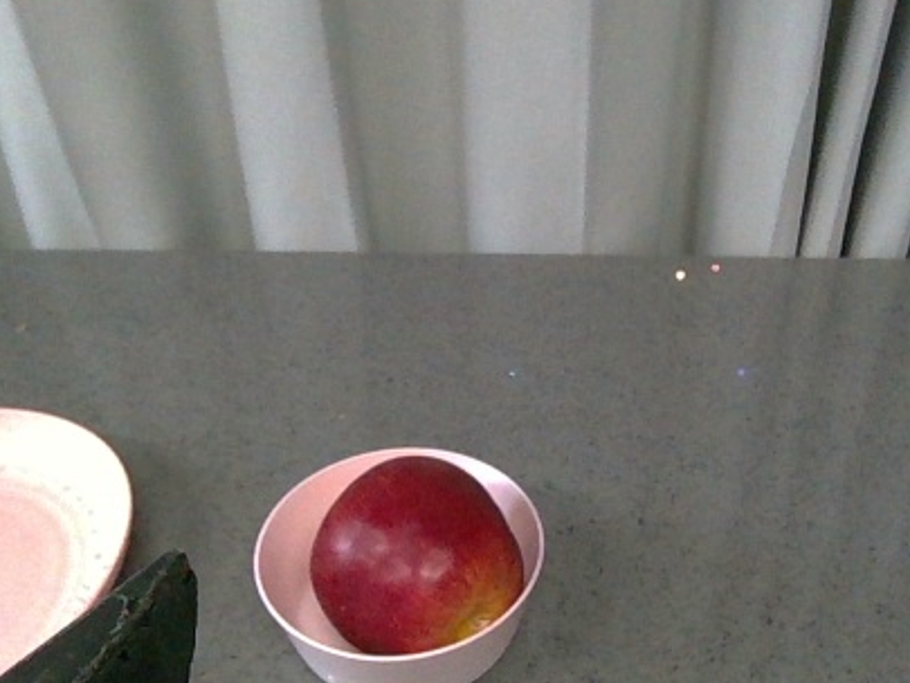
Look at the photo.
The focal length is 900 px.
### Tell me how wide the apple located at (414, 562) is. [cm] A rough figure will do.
8 cm.

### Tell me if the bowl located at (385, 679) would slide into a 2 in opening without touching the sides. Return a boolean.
False

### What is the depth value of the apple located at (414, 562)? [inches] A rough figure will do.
14 in.

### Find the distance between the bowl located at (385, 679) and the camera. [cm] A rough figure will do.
35 cm.

